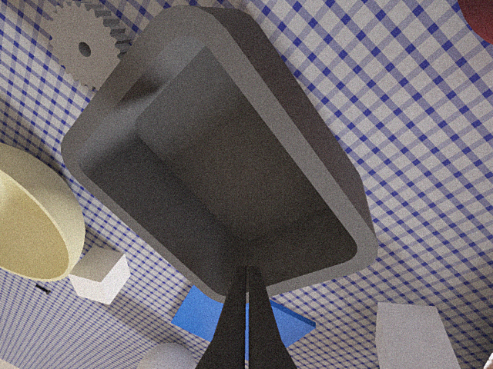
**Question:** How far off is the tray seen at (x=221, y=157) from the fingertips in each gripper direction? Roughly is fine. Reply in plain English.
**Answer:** To land the fingertips on the tray seen at (x=221, y=157), translate the gripper 2 cm left, 4 cm up and 5 cm forward.

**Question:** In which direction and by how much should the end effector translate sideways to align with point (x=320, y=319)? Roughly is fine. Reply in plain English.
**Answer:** Relative to the jaws, the side-to-side position of point (x=320, y=319) is 6 cm right.

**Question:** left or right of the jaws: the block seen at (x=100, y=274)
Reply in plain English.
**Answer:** With respect to the fingers, the block seen at (x=100, y=274) is located on the left.

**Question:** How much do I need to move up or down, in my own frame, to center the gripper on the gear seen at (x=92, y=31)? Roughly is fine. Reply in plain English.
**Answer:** In the eye-in-hand camera, the up/down gap between the gripper's aim and the gear seen at (x=92, y=31) is 11 cm up.

